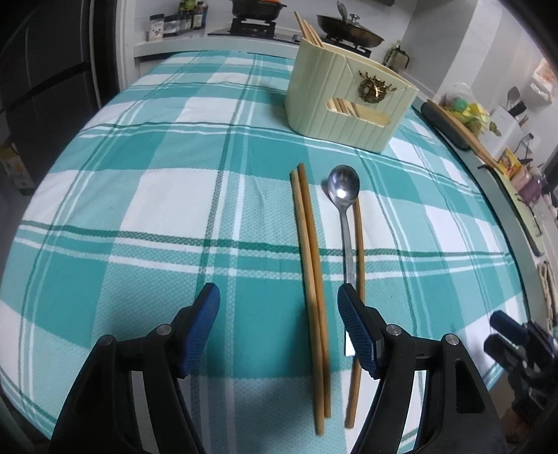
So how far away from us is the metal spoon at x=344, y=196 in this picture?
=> 20.3 centimetres or so.
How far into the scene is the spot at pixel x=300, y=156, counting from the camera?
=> It's 23.9 centimetres away.
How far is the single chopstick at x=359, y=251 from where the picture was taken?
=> Estimated at 17.9 centimetres.
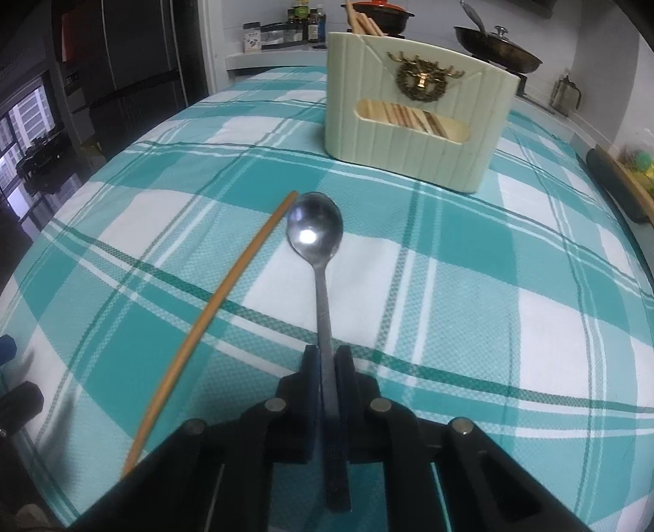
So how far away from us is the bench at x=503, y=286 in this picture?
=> 15.4 centimetres or so.
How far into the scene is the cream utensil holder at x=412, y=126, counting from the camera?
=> It's 19.0 centimetres away.
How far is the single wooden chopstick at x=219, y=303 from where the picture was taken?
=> Estimated at 13.9 centimetres.
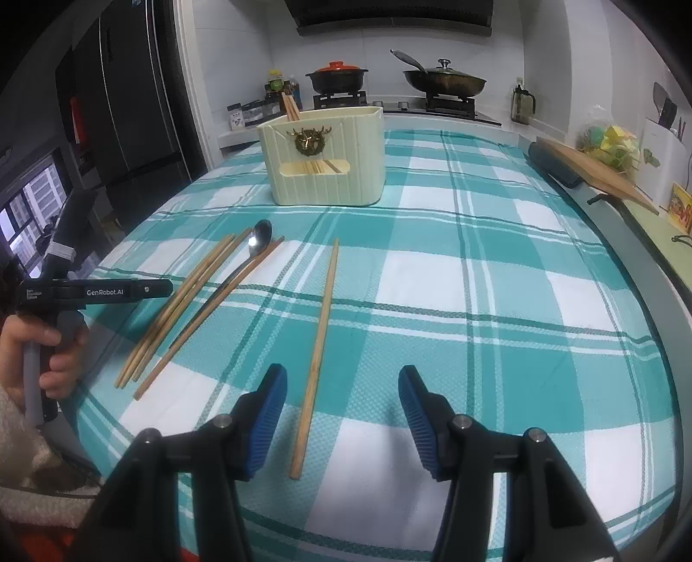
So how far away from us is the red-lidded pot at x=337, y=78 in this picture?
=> 74.1 centimetres or so.
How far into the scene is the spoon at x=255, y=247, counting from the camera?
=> It's 28.0 centimetres away.
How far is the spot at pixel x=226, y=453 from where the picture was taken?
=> Estimated at 6.5 centimetres.
